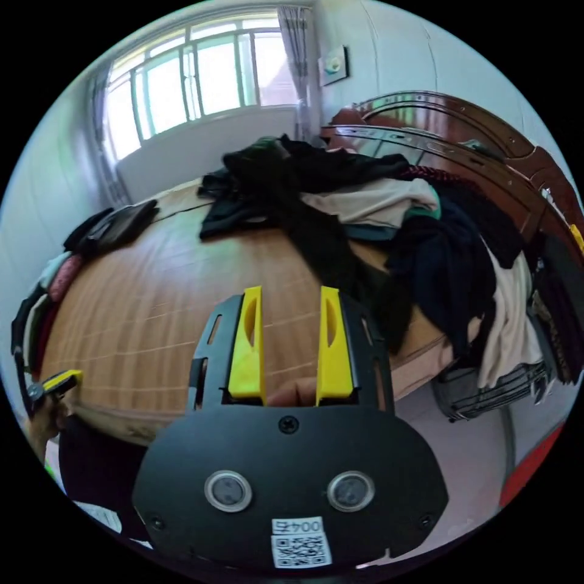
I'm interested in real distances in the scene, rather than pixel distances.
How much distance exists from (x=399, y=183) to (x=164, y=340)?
72.8 centimetres

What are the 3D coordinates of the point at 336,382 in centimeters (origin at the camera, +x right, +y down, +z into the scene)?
(1.8, 3.5, 6.3)

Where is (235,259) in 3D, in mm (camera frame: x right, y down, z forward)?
(-127, -83, 365)

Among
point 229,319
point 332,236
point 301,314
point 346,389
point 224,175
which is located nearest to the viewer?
point 346,389

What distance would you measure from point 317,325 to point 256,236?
0.971 ft

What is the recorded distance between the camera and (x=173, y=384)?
19.2 cm

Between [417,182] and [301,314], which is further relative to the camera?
[417,182]

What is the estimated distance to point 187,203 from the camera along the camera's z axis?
68.7 cm

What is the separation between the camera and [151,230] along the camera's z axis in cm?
54.8

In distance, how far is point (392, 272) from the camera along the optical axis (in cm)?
30.3

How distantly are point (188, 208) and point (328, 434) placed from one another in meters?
0.882

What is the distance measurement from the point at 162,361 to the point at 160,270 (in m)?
0.264

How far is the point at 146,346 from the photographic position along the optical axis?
0.230 meters

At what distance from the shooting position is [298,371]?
204 mm

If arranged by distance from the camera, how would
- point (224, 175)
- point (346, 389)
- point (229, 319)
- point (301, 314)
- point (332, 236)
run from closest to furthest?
point (346, 389) < point (229, 319) < point (301, 314) < point (332, 236) < point (224, 175)

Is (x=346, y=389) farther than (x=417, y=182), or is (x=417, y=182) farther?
(x=417, y=182)

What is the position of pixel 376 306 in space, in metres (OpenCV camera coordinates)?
(0.129, 0.015, 0.241)

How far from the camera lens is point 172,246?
434mm

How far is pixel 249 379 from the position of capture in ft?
0.209

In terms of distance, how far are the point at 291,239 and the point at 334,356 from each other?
356 mm

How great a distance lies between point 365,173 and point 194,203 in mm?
745

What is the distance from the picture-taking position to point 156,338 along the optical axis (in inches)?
9.49

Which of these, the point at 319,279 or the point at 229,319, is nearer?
the point at 229,319
